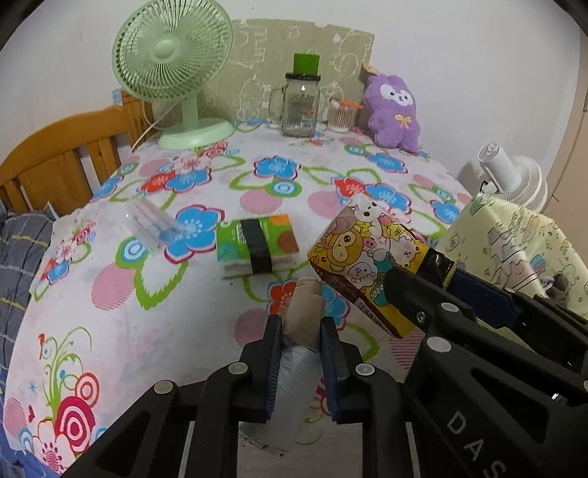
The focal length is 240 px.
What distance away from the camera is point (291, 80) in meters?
0.408

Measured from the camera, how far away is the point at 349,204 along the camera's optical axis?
135mm

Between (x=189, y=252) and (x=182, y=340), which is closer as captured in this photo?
(x=182, y=340)

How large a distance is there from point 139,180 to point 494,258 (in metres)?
0.466

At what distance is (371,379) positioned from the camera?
0.067 meters

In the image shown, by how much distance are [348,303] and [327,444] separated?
0.117 meters

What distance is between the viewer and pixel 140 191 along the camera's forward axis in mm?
312

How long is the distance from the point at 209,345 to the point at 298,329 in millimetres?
93

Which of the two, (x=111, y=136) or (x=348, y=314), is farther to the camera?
(x=111, y=136)

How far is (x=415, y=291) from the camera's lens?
3.76 inches

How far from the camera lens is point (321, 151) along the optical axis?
0.436m

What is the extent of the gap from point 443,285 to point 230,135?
0.497 meters

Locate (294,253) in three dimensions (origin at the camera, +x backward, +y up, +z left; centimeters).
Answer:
(-21.0, -1.2, -0.1)

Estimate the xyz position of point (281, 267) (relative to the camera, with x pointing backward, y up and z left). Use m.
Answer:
(-0.219, -0.026, 0.011)

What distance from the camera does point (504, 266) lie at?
13.0cm

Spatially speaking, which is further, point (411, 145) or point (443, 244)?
point (411, 145)

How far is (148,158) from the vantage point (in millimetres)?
399
